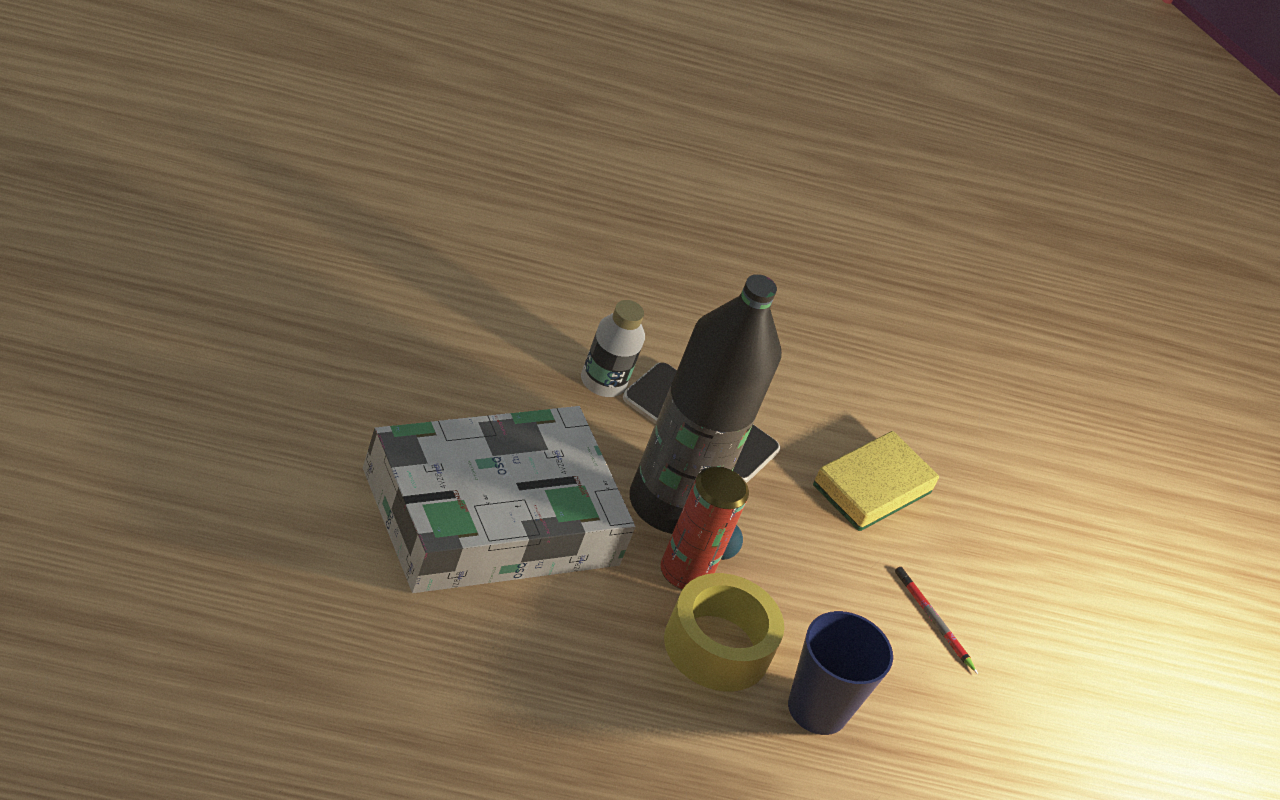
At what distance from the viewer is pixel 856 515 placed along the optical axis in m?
2.91

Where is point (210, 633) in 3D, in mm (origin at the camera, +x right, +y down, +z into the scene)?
(-392, 213, 2615)

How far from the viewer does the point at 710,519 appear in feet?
8.94

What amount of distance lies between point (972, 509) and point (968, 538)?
0.140 feet

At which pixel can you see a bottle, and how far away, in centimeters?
(614,350), 290.9 centimeters

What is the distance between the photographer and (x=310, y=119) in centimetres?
312.6

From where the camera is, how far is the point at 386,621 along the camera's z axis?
267.9cm

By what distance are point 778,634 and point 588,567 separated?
0.20 meters

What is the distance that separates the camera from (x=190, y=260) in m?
2.93

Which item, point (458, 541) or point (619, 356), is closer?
point (458, 541)

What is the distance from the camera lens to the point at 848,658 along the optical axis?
2736 mm

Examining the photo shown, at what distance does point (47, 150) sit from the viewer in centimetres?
298.5

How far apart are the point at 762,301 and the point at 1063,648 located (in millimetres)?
517

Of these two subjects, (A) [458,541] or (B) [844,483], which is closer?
(A) [458,541]

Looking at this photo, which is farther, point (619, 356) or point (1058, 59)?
point (1058, 59)

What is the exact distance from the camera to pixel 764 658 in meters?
2.71

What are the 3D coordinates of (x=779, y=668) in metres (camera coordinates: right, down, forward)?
(0.135, 0.260, 2.769)

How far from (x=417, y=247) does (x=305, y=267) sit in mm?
131
